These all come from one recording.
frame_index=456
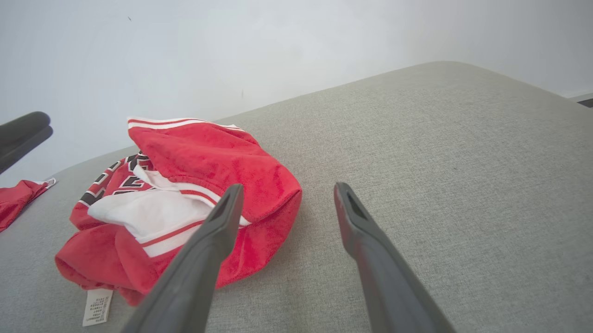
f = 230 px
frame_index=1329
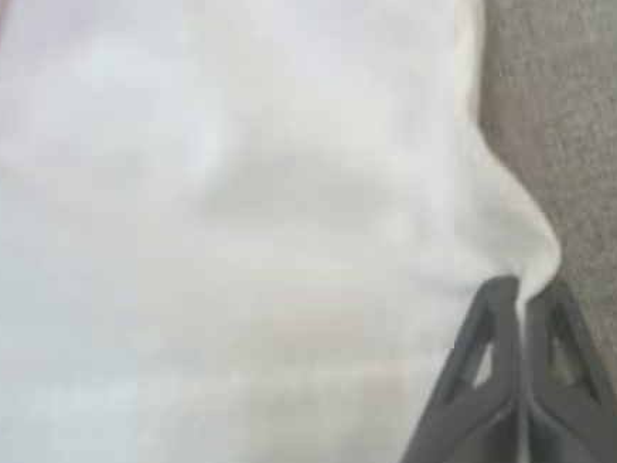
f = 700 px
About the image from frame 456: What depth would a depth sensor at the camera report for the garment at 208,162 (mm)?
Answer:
It's about 184 mm away.
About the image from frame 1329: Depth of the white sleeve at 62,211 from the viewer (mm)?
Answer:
It's roughly 131 mm from the lens.
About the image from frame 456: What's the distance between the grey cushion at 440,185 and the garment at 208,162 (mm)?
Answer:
Roughly 202 mm.
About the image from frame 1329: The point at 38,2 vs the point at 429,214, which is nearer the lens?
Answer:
The point at 429,214 is closer.
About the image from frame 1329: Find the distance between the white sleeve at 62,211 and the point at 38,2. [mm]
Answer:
They're about 35 mm apart.
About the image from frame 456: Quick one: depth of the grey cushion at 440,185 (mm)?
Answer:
Roughly 202 mm.
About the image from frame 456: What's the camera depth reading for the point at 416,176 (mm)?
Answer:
The depth is 215 mm.
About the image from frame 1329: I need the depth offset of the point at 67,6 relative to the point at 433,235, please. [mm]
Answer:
23 mm.
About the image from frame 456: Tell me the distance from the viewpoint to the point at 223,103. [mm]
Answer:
Looks like 630 mm.
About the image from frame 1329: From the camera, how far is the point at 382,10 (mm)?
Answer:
Roughly 118 mm from the viewpoint.
